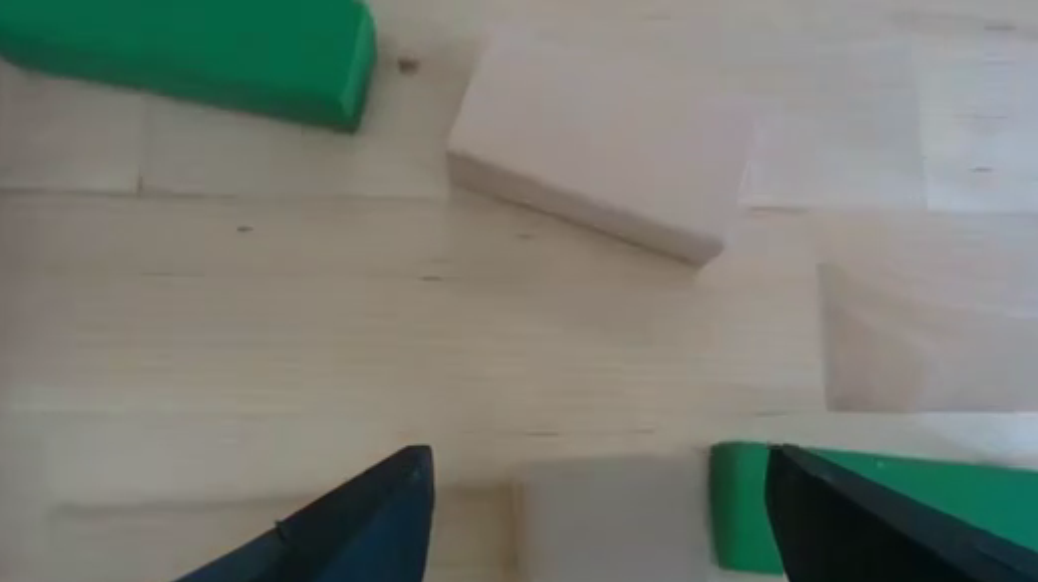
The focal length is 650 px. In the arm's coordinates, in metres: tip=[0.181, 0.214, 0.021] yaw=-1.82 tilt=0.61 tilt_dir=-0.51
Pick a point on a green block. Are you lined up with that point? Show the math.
Green block: pixel (1012, 508)
Where the gripper would land if lowered vertically: (553, 489)
Gap right in the image ≈ 0.100 m
Gap up in the image ≈ -0.004 m
Image right, in the arm's axes = (cos(yaw), sin(yaw)) = (cos(-1.82), sin(-1.82)) = (-0.247, -0.969)
Image up, in the arm's axes = (-sin(yaw), cos(yaw)) = (0.969, -0.247)
Move = gap right · image right + gap up · image up = 0.100 · (-0.247, -0.969) + (-0.004) · (0.969, -0.247) = (-0.029, -0.096) m
New position = tip + move = (0.181, 0.214) + (-0.029, -0.096) = (0.152, 0.118) m
Length of the move = √((-0.029)² + (-0.096)²) = 0.100 m
Lined up (within 0.02 m)? 0.100 ≥ 0.02, so no
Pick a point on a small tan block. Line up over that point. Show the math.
Small tan block: pixel (611, 546)
Where the gripper would land if lowered vertically: (553, 489)
Gap right in the image ≈ 0.012 m
Gap up in the image ≈ -0.012 m
Image right, in the arm's axes = (cos(yaw), sin(yaw)) = (cos(-1.82), sin(-1.82)) = (-0.247, -0.969)
Image up, in the arm's axes = (-sin(yaw), cos(yaw)) = (0.969, -0.247)
Move = gap right · image right + gap up · image up = 0.012 · (-0.247, -0.969) + (-0.012) · (0.969, -0.247) = (-0.015, -0.009) m
New position = tip + move = (0.181, 0.214) + (-0.015, -0.009) = (0.166, 0.205) m
Length of the move = √((-0.015)² + (-0.009)²) = 0.017 m
Lined up to begin with (within 0.02 m)? 0.017 < 0.02, so yes
